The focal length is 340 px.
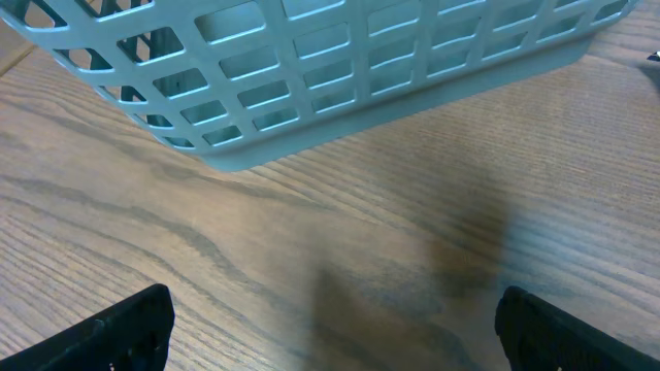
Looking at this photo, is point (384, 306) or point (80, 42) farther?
point (384, 306)

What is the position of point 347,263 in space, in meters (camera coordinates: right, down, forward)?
(0.009, 0.046, 0.200)

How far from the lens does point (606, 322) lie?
0.16 metres

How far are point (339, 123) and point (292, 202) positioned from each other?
62 mm

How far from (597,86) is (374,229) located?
190mm

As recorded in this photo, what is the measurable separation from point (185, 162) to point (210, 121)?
0.09 m

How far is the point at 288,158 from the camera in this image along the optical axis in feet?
0.81

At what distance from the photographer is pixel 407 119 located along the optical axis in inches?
9.64

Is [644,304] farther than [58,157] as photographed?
No

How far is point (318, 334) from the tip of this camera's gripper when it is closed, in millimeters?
101

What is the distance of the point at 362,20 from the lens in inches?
5.89

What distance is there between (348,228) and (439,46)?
0.12m

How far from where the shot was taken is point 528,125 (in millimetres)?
227

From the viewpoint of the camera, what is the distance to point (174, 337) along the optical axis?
0.20m

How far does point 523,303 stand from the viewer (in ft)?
0.27

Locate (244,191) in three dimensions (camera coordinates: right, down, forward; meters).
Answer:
(-0.062, 0.003, 0.238)

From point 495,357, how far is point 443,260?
0.05 metres

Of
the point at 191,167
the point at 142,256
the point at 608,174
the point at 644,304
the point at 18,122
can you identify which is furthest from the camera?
the point at 18,122

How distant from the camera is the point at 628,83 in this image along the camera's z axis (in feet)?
0.76

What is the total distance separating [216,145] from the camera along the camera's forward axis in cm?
20.3

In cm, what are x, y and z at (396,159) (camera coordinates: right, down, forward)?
(4.4, -1.9, 23.0)

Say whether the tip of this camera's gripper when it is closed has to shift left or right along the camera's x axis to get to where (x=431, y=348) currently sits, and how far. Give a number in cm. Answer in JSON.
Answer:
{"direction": "right", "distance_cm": 5.2}

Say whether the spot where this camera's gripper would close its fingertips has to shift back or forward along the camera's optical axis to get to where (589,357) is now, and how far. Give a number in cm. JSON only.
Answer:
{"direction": "back", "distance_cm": 3.3}

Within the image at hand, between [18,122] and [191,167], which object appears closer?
[191,167]

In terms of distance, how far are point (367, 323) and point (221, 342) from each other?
8.4 cm

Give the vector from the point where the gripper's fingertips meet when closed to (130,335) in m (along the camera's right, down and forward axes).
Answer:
(-0.046, 0.001, -0.018)

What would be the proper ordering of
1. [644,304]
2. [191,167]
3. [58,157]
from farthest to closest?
[58,157] → [191,167] → [644,304]
